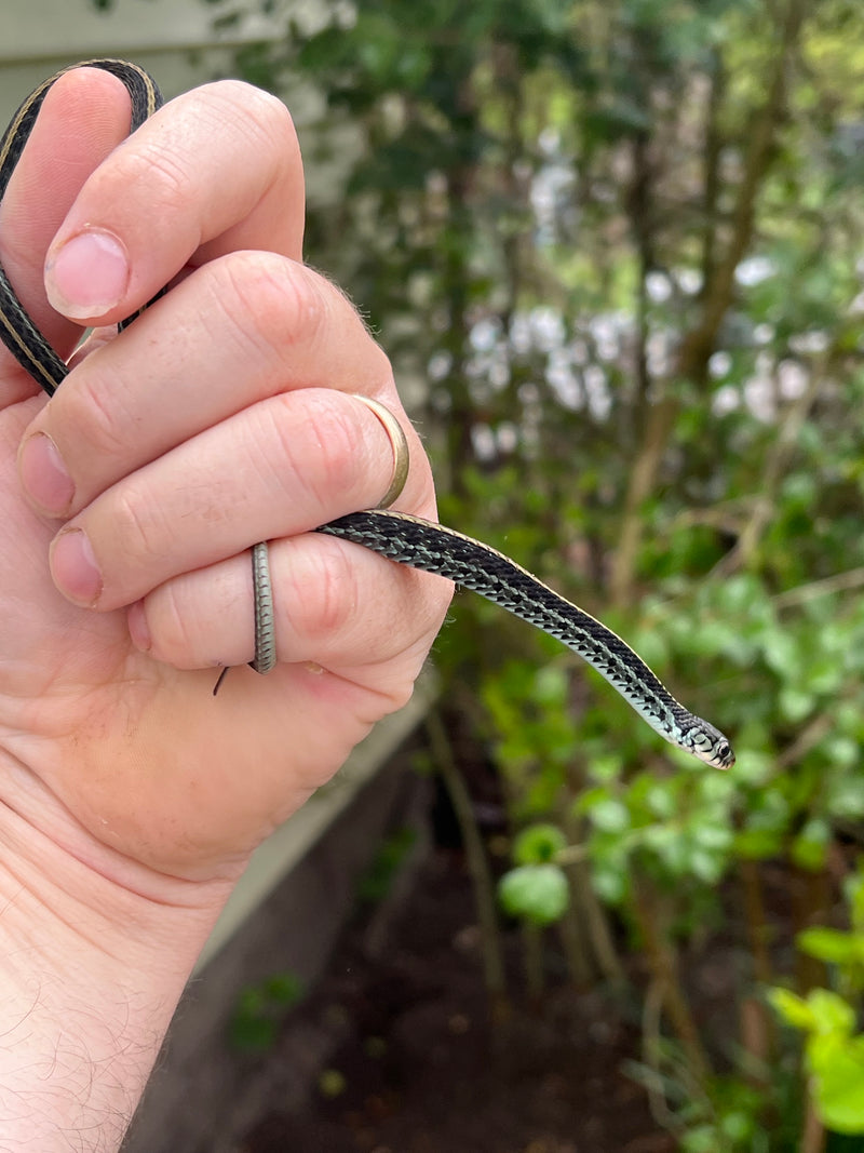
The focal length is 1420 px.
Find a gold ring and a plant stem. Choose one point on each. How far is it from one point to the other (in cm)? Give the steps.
Gold ring: at (397, 450), depth ≈ 25.6 cm
Plant stem: at (471, 859), depth ≈ 71.8 cm
Difference across the image ≈ 16.9 cm
Depth difference = 71.8 - 25.6 = 46.2 cm
Total distance = √(difference across the image² + depth difference²) = √(16.9² + 46.2²) = 49.2 cm
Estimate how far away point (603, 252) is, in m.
0.651
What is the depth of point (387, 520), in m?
0.257
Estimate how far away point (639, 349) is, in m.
0.644
